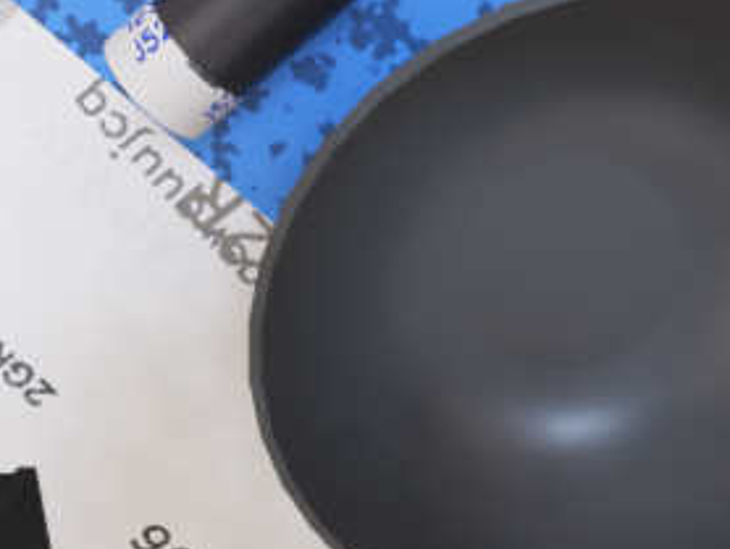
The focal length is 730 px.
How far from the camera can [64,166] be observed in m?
0.218

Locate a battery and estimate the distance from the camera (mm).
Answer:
(235,11), 167 mm

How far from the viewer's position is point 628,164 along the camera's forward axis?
0.683 ft

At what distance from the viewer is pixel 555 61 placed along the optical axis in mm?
181

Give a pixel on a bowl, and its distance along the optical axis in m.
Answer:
[636, 308], 0.227 m

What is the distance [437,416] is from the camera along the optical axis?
23.2 centimetres

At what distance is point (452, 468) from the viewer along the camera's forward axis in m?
0.230

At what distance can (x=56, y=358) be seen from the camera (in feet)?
0.806

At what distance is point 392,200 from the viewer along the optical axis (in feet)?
0.668
